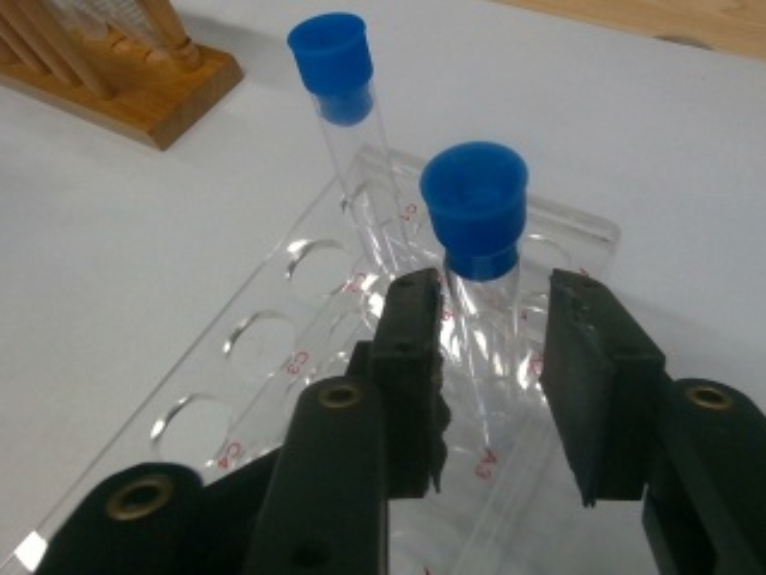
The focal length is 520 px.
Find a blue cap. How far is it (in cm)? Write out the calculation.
Pixel: (475, 173)
Endpoints: (475, 142), (475, 279)
Apparent size = 279 - 142 = 137 px
Real size ~ 1.8 cm
Depth = focal length * real size / apparent size = 520 * 1.8 / 137 = 6.8 cm
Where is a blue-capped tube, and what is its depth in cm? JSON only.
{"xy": [329, 41], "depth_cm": 10.5}
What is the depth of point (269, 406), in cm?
19.0
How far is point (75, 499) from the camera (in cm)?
17.9
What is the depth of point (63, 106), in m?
0.298
